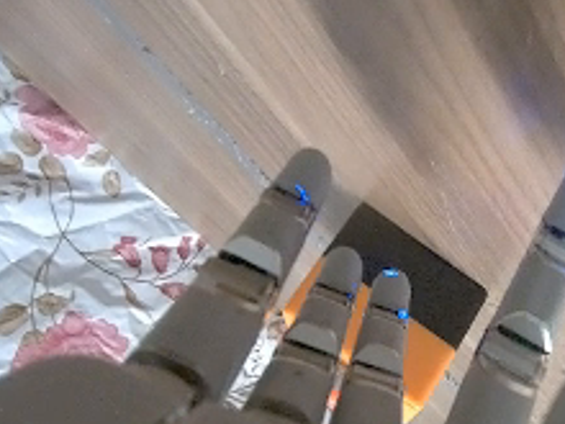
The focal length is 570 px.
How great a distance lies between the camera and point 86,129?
572 millimetres

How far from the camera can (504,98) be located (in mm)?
161

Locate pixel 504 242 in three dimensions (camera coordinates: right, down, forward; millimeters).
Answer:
(88, 10, 217)

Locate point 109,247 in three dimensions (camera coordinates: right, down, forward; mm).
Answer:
(-147, 35, 598)

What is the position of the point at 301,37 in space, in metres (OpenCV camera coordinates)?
(0.010, -0.055, 0.217)

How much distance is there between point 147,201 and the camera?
1.988 feet

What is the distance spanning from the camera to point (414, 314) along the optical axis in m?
0.258

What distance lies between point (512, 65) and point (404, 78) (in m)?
0.045

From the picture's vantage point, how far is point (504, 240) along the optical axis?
0.215 metres

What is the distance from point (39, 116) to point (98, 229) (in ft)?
0.311

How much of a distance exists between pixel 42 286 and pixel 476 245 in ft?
1.454

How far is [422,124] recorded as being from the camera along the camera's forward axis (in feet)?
0.656

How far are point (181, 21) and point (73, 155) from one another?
0.334m

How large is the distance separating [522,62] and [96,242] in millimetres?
502

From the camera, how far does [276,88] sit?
0.261 meters

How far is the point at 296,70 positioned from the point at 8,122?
39.0 centimetres

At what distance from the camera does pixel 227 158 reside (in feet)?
1.227

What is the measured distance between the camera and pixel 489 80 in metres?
0.161
